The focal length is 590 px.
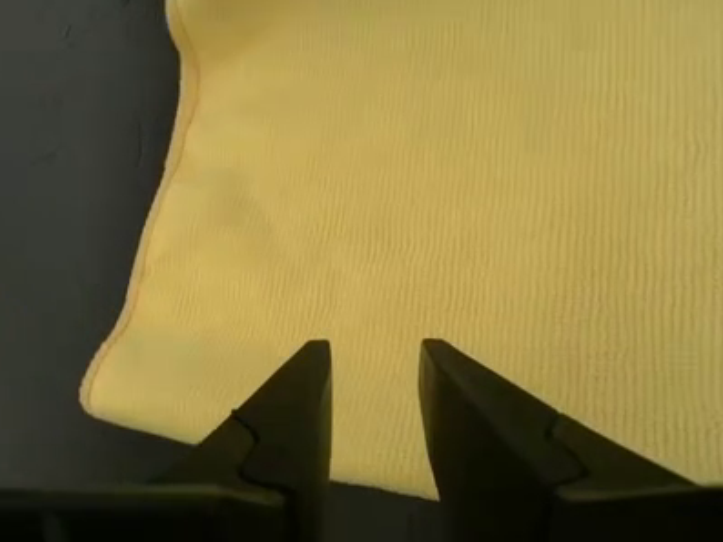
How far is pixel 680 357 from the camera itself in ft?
0.446

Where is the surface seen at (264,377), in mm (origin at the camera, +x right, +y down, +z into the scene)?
(-30, 32, 178)

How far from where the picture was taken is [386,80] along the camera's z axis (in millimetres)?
197

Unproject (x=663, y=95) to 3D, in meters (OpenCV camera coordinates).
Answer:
(0.079, -0.046, 0.159)

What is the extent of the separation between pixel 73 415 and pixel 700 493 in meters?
0.213

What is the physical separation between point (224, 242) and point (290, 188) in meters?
0.029

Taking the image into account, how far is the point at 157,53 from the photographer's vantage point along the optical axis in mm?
253

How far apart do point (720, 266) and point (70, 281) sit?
0.220m

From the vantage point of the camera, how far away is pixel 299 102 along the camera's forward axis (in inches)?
8.26

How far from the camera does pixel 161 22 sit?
0.850 ft

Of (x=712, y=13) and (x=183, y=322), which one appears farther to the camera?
(x=183, y=322)

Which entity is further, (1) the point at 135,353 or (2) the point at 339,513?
(1) the point at 135,353

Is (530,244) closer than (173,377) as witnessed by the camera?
Yes

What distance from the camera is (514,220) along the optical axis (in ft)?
0.540

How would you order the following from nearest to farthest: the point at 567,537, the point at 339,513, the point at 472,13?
1. the point at 567,537
2. the point at 339,513
3. the point at 472,13

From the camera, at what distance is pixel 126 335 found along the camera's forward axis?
206 millimetres

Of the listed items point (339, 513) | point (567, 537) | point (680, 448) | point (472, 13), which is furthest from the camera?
point (472, 13)

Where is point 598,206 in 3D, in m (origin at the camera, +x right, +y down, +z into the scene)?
(0.061, -0.017, 0.157)

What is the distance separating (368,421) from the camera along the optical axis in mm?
162

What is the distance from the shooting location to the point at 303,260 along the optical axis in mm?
186

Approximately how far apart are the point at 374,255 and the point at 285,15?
0.111 metres

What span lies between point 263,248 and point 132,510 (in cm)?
16.1

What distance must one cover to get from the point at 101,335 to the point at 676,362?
7.30 inches
